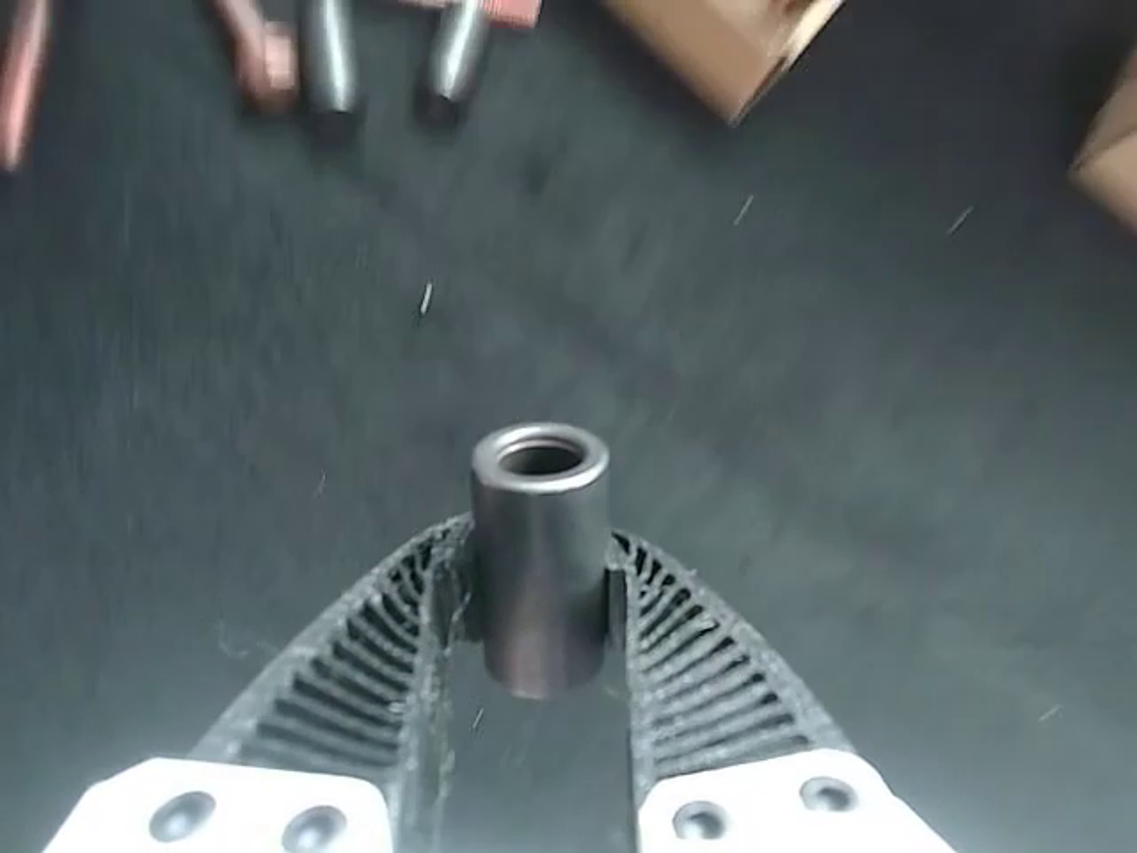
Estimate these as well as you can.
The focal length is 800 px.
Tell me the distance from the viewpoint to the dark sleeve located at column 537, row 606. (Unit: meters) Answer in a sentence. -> Relative to the camera, the dark sleeve located at column 537, row 606 sits at a depth of 0.119 m.
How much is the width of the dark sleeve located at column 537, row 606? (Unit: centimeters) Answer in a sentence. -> Width-wise, the dark sleeve located at column 537, row 606 comes in at 2.4 cm.
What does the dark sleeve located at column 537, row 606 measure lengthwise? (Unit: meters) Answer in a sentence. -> Lengthwise, the dark sleeve located at column 537, row 606 comes in at around 0.043 m.
